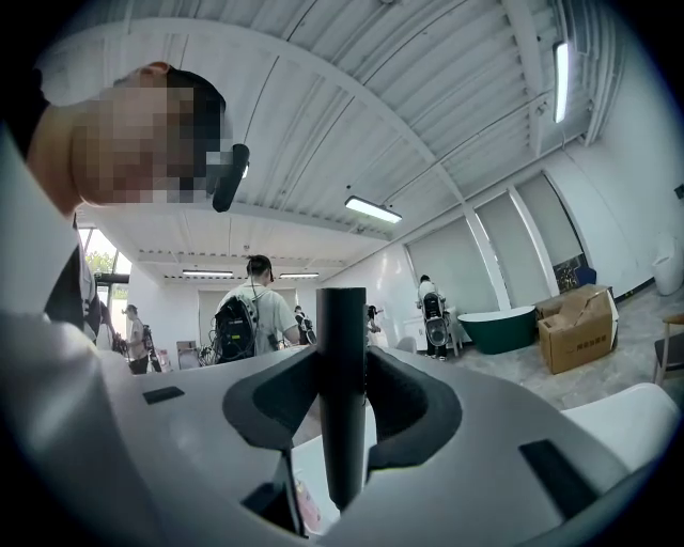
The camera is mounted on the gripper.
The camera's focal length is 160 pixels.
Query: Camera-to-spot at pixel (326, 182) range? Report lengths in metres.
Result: 2.04 metres
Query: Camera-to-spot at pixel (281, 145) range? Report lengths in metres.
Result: 1.40 metres
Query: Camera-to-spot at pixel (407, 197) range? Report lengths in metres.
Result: 2.63 metres
